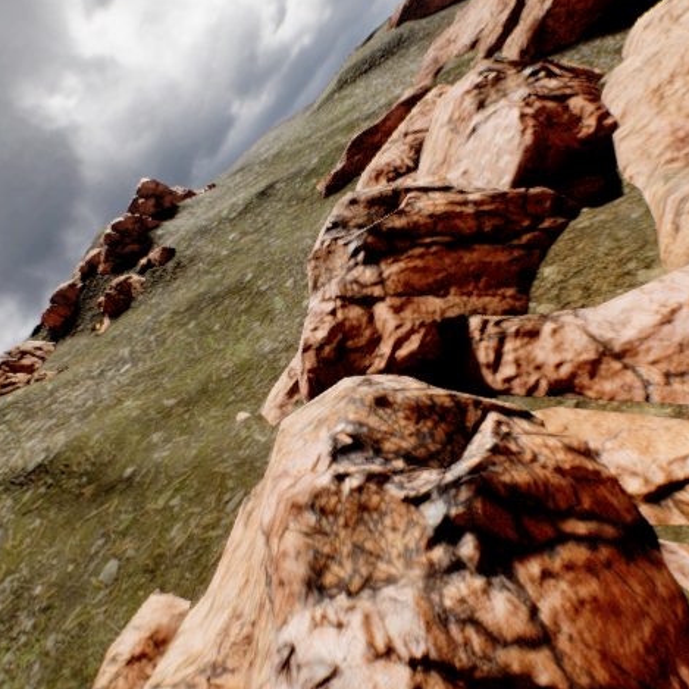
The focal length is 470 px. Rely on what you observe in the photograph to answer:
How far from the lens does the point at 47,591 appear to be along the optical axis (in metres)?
25.8

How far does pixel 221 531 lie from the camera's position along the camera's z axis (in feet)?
75.1

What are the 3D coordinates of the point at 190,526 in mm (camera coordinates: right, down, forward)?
(-7906, 9167, 24052)

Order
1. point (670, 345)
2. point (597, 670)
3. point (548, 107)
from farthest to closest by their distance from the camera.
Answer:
point (548, 107), point (670, 345), point (597, 670)

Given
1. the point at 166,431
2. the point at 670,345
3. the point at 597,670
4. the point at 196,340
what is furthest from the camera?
the point at 196,340

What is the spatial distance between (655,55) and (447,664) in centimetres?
3174

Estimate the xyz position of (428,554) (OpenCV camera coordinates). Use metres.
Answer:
(1.91, 4.88, 11.53)

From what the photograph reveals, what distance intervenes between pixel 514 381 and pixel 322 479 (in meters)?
9.89

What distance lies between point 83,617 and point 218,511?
8.35m

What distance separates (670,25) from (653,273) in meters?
19.2

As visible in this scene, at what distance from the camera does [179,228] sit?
66286 millimetres

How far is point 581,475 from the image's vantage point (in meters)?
14.3

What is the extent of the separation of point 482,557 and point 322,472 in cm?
482

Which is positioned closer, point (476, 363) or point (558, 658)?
point (558, 658)

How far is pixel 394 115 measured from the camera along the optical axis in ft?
162

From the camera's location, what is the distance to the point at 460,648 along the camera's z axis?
32.9 feet

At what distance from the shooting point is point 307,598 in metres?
12.2

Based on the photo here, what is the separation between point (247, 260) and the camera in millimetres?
47350

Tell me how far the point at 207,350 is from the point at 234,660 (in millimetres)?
26753

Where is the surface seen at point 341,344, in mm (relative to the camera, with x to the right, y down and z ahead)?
(-217, -65, 22829)

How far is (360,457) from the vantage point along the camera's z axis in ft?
46.3

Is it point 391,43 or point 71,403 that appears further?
point 391,43

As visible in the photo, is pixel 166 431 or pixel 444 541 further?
pixel 166 431
